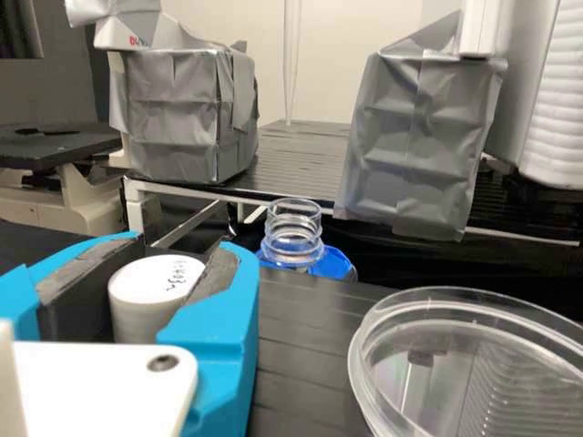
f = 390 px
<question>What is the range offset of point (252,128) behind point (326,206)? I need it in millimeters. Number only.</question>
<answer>74</answer>
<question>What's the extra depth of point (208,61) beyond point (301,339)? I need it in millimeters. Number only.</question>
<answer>154</answer>
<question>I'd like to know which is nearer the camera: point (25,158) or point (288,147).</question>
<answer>point (25,158)</answer>
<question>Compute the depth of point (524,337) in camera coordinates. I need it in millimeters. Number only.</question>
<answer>167</answer>
